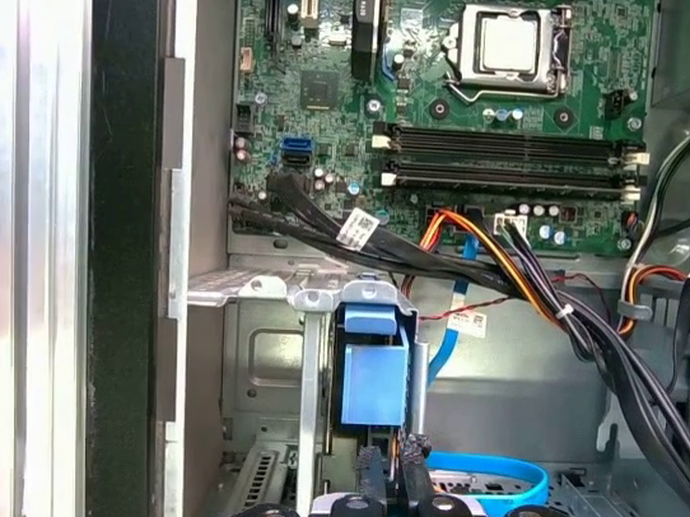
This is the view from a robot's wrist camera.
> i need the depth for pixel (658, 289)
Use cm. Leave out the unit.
26.9
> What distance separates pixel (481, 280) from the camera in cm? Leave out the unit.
24.8
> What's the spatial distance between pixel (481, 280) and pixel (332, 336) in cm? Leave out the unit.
10.9
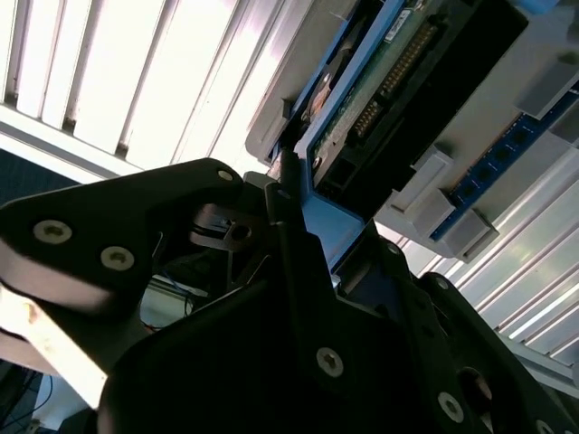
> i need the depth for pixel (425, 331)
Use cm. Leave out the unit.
8.5
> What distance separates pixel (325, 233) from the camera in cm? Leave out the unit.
12.7
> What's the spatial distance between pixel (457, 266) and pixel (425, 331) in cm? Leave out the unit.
27.0
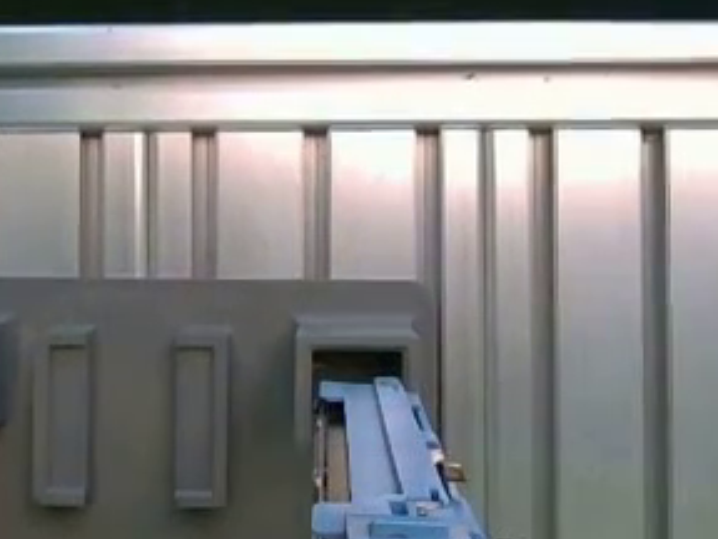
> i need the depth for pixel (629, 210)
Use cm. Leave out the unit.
35.2
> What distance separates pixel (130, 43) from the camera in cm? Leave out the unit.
34.0
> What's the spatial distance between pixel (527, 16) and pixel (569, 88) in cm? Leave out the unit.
84.6
